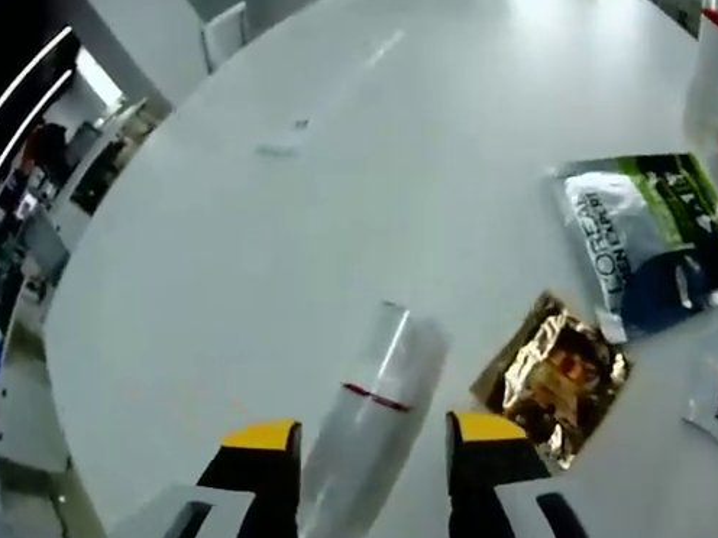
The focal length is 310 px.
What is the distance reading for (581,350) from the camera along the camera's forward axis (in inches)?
4.40

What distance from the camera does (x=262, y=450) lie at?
0.077m

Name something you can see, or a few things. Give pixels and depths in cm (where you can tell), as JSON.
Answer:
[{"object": "gold packet", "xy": [552, 379], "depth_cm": 11.1}, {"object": "worktop", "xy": [335, 188], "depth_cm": 21.8}, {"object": "green sachet", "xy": [660, 239]}]

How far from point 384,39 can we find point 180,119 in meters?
0.450

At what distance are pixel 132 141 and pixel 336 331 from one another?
334.6 centimetres

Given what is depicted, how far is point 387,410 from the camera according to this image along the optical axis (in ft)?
0.360

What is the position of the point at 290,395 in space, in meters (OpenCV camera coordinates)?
(-0.038, 0.068, 0.154)

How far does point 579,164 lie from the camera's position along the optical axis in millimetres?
157

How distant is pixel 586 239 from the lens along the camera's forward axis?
0.440 ft

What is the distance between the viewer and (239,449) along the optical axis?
0.251ft

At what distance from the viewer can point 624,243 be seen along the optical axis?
0.122 m

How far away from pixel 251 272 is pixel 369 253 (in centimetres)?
8.8

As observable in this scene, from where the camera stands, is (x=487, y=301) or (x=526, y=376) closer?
(x=526, y=376)

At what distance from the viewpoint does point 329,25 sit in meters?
0.502

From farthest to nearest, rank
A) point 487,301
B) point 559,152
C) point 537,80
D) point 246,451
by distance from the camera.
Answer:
point 537,80, point 559,152, point 487,301, point 246,451

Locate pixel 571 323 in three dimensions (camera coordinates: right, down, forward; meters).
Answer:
(0.101, 0.026, 0.120)

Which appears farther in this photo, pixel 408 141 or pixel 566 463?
pixel 408 141

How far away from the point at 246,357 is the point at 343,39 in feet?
1.616
